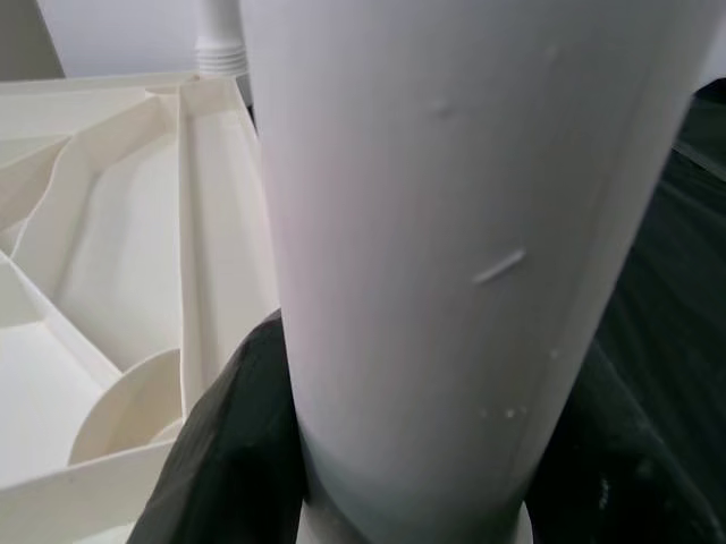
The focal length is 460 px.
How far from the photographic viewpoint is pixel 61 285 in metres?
0.211

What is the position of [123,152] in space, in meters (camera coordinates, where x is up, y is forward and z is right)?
(0.087, 0.353, -0.186)

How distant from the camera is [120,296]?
200 mm

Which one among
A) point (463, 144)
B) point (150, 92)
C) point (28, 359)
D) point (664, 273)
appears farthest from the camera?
point (150, 92)

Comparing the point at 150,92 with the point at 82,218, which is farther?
the point at 150,92

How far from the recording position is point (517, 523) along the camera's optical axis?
0.213ft

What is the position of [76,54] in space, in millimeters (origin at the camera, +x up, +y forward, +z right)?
(219, 477, -300)

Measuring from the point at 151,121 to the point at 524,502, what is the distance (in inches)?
16.25

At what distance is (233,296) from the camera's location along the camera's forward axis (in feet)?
0.627

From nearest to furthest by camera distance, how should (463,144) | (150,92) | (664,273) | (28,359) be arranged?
(463,144) < (28,359) < (664,273) < (150,92)

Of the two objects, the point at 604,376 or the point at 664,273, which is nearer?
the point at 604,376

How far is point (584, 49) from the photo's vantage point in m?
0.039

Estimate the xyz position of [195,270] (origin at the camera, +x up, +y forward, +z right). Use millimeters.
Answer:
(-3, 209, -77)

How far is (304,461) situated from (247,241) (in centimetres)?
17.6

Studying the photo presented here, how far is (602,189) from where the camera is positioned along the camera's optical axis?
4.6cm

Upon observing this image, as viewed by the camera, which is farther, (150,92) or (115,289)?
(150,92)

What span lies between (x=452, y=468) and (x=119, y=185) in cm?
31.4

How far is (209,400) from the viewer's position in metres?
0.062

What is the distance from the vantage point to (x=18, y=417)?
0.144 m

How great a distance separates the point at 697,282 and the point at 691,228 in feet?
0.213

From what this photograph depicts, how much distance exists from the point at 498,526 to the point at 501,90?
5.6cm

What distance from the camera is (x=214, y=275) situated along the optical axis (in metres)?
0.203

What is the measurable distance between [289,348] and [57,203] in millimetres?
279
